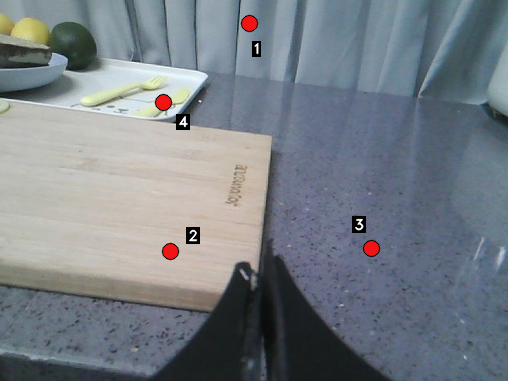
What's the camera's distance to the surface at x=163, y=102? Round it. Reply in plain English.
Looks like 51 centimeters.

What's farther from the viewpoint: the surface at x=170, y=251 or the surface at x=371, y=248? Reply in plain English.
The surface at x=371, y=248.

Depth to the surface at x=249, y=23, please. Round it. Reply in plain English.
70 centimeters.

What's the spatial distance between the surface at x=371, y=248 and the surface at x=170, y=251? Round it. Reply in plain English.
Approximately 14 centimeters.

